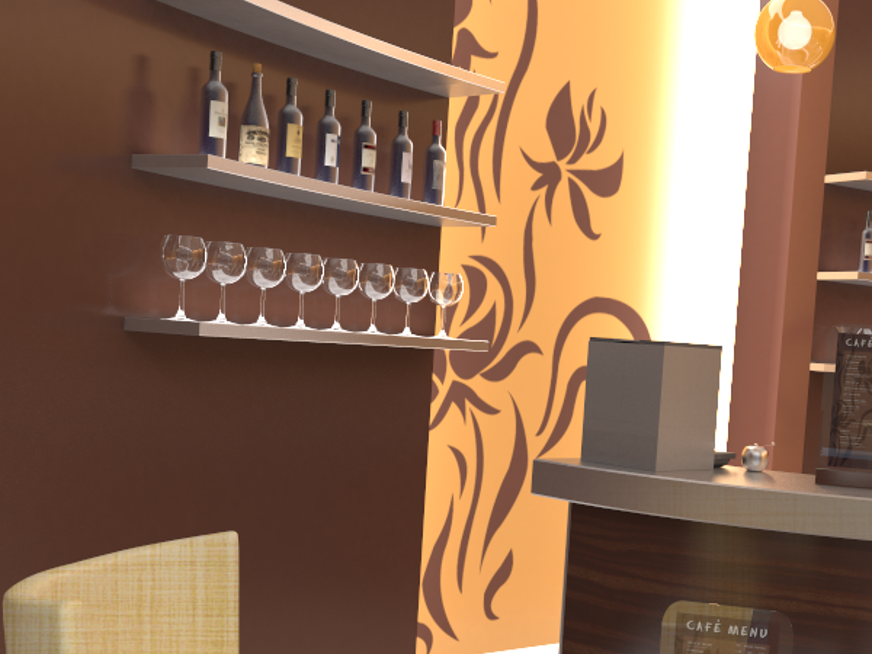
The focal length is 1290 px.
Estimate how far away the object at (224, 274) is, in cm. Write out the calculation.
Edges: (225, 241), (225, 321)
Physical size ≈ 22.1 cm
Size in pixels = 321 - 241 = 80 px
Depth = focal length * physical size / size in pixels = 1290 * 22.1 / 80 = 356.4 cm
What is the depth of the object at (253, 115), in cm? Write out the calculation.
Edges: (258, 63), (253, 164)
Physical size ≈ 28.3 cm
Size in pixels = sqrt((258 - 253)^2 + (164 - 63)^2) = 101 px
Depth = focal length * physical size / size in pixels = 1290 * 28.3 / 101 = 361.5 cm
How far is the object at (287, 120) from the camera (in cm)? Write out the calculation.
Edges: (292, 77), (287, 173)
Physical size ≈ 27.7 cm
Size in pixels = sqrt((292 - 287)^2 + (173 - 77)^2) = 96 px
Depth = focal length * physical size / size in pixels = 1290 * 27.7 / 96 = 372.2 cm
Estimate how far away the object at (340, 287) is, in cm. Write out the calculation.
Edges: (340, 258), (340, 329)
Physical size ≈ 22.0 cm
Size in pixels = 329 - 258 = 71 px
Depth = focal length * physical size / size in pixels = 1290 * 22.0 / 71 = 399.7 cm
